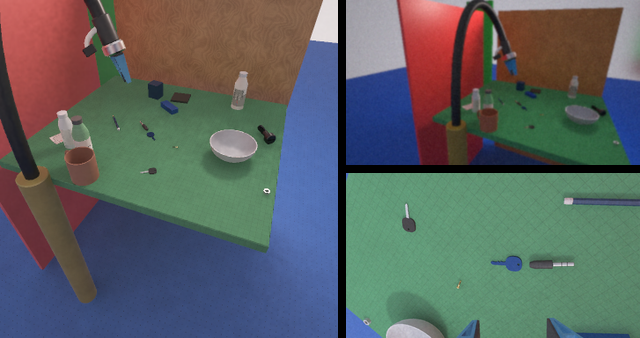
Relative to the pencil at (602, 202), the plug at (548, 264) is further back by 4.9 centimeters.
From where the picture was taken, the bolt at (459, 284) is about 36.4 centimeters away.
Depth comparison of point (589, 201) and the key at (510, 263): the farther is the key at (510, 263).
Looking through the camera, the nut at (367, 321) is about 50.4 centimeters away.
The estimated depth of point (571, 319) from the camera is 32.7 centimeters.
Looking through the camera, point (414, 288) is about 41.0 centimeters away.
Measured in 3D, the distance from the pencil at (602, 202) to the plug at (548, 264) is 10.5 centimeters.
